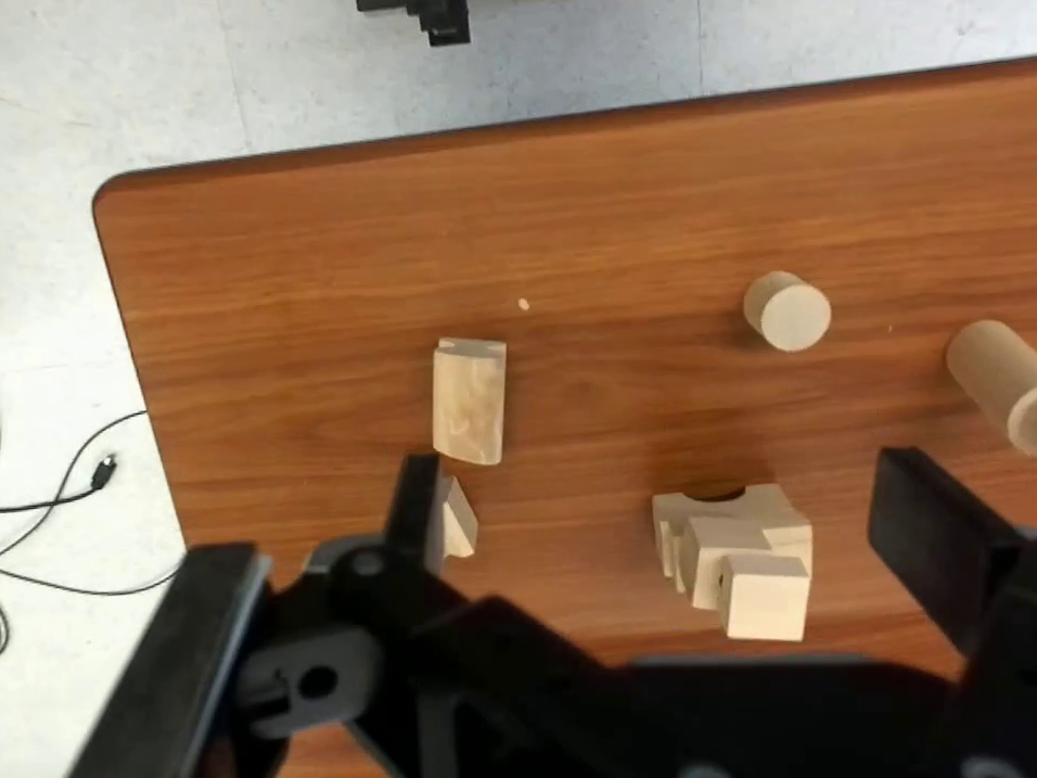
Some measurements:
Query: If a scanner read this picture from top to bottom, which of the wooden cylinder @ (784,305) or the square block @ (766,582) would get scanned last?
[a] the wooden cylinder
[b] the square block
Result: [b] the square block
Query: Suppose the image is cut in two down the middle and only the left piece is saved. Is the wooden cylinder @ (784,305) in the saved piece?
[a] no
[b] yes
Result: [a] no
